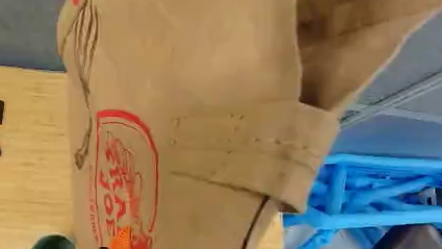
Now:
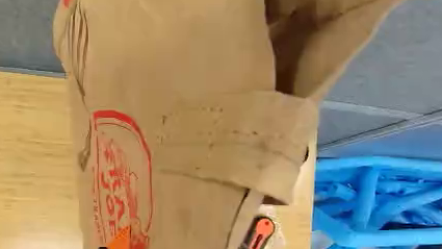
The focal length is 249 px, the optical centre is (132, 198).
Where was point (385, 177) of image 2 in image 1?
[353, 174]
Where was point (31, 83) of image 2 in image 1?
[46, 78]
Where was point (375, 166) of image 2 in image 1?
[343, 163]
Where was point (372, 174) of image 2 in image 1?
[341, 171]
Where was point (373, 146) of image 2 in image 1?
[337, 142]
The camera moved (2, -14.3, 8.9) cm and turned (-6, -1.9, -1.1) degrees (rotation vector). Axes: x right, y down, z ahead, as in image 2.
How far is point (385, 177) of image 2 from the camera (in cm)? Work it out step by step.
Same point in image 1: (353, 174)
Lens distortion: too large to triangulate
Estimated depth ≈ 114.7 cm
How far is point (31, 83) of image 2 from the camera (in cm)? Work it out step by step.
Same point in image 1: (46, 78)
Lens distortion: small
With the camera's turn undone = (46, 78) rotated by (6, 1.9, 1.1) degrees = (53, 44)
Parallax in y = 44 - 83 = -39 px
Pixels from centre = 44 - 198 = -154 px
Depth = (focal length × move down - pixels from centre × move ahead) / parallax = (249 × (-14.3) - (-154) × 8.9) / (-39) = (-3560.7 - (-1370.6)) / (-39) = -2190.1 / (-39) = 56.2 cm
